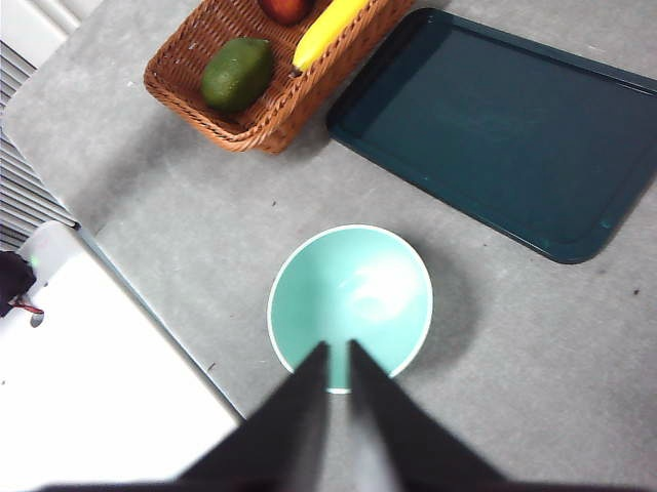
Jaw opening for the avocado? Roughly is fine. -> 7 cm
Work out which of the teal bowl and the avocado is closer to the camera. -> The teal bowl
